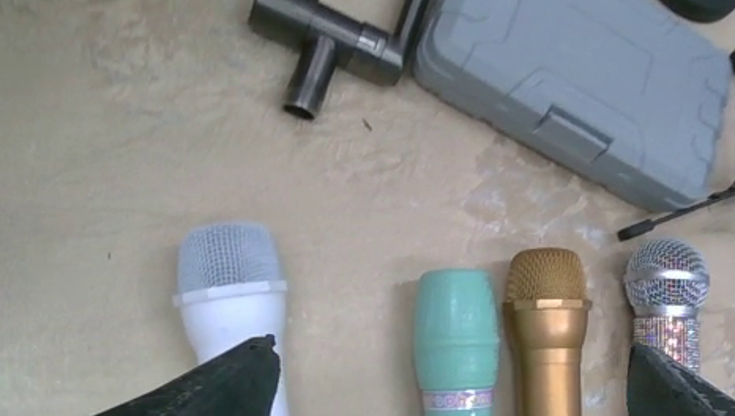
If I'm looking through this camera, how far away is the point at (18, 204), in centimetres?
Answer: 33.4
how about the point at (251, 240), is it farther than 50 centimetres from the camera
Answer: No
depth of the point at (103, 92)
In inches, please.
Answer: 14.0
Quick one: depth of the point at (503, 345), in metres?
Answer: 0.372
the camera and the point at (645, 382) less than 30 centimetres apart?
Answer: Yes
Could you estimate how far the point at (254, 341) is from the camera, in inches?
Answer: 5.6
